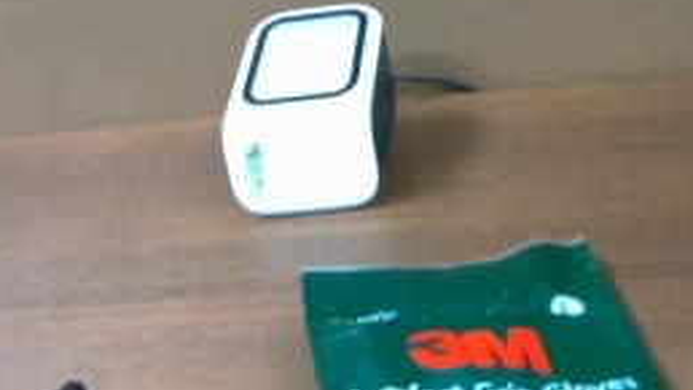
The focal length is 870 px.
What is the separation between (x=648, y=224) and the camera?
44.0 cm

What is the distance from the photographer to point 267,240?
1.711ft

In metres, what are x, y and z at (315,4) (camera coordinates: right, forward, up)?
(-0.020, 0.635, 0.138)

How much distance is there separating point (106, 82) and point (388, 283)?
1.211 ft

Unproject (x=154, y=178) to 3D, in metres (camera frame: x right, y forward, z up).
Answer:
(-0.126, 0.630, 0.013)

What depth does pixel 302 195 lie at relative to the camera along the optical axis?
0.528m

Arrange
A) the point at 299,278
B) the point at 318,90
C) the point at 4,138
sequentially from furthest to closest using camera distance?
the point at 4,138 → the point at 318,90 → the point at 299,278

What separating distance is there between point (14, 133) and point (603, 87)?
0.472m

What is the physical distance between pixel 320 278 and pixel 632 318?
0.159 meters

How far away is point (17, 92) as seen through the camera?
0.740 meters

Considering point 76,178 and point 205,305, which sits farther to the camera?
point 76,178

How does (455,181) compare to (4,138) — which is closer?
(455,181)

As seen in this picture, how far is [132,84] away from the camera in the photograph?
71.0 centimetres

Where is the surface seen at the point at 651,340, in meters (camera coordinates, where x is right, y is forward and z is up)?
(0.132, 0.367, -0.064)

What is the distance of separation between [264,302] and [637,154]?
0.230 meters

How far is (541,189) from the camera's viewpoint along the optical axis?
498mm

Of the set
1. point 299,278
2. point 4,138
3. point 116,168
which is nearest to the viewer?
point 299,278

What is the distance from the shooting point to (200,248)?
0.534 m

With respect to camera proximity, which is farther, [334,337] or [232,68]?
[232,68]

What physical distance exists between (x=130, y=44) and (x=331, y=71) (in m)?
0.224

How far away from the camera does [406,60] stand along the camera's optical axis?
64.1 cm

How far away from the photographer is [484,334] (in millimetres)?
364

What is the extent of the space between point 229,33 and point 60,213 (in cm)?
17.0
